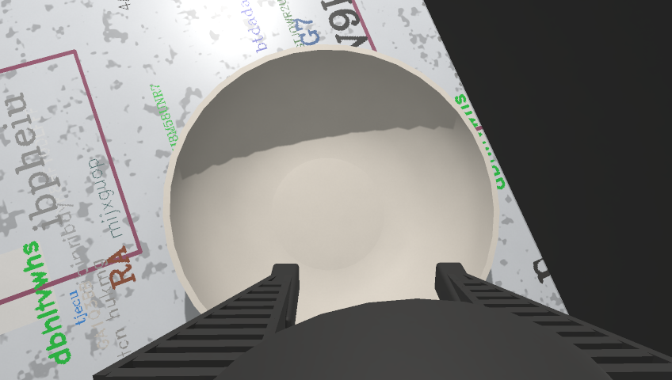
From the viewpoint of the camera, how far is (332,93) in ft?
0.83

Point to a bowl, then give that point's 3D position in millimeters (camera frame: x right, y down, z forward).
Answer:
[328,182], at (-4, -4, 259)

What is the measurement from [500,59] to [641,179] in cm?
47.4

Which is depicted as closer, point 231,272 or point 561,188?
point 231,272

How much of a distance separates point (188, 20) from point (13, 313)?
0.603ft

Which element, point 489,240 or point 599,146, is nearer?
point 489,240

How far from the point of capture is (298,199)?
0.837 feet

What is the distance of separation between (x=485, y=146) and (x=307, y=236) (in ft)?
0.41

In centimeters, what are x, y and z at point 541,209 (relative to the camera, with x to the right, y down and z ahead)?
(50.3, 4.8, 111.9)

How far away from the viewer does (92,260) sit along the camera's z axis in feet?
0.78

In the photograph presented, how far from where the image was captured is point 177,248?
8.03 inches

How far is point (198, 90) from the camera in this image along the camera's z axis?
26.4cm

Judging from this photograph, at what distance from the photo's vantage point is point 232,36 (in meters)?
0.27

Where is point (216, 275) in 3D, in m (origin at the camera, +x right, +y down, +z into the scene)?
(-0.058, 0.041, 0.222)

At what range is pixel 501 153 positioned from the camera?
113.6 cm

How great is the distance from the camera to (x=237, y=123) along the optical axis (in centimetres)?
24.0

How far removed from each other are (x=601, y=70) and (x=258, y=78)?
1.27m
